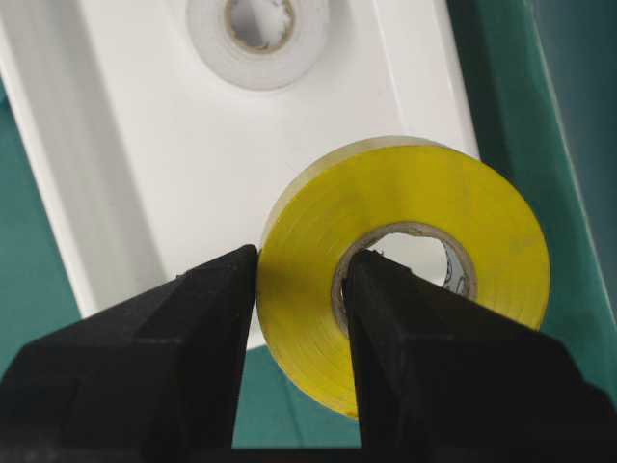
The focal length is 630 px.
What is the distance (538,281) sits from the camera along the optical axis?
145 millimetres

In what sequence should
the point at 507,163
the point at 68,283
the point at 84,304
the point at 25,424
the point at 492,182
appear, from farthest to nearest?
the point at 507,163 → the point at 68,283 → the point at 84,304 → the point at 492,182 → the point at 25,424

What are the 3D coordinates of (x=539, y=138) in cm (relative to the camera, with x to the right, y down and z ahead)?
(14.1, -6.1, 37.7)

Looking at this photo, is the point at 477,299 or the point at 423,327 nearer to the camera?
the point at 423,327

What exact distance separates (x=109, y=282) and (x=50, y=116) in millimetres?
88

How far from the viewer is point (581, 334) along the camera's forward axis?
0.401 m

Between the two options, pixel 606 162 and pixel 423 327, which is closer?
pixel 423 327

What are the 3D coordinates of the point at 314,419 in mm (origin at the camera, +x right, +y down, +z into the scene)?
(6, 108, 376)

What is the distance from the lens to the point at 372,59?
35.3cm

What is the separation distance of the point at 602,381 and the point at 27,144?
37.2 cm

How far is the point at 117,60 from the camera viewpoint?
332 millimetres

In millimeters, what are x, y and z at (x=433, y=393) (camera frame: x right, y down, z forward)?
(16, 19, 79)

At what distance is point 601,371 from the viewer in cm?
40.8

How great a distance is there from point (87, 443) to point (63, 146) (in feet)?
0.855

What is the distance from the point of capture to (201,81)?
1.117 ft

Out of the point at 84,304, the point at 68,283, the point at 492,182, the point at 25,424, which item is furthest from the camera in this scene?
the point at 68,283

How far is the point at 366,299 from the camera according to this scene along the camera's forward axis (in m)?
0.119

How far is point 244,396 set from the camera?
36.8 cm

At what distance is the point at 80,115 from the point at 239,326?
230mm

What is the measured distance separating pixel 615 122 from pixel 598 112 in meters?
0.012

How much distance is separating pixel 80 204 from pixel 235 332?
0.209 metres

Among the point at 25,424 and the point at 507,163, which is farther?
the point at 507,163

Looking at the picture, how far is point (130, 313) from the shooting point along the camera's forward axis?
0.102m
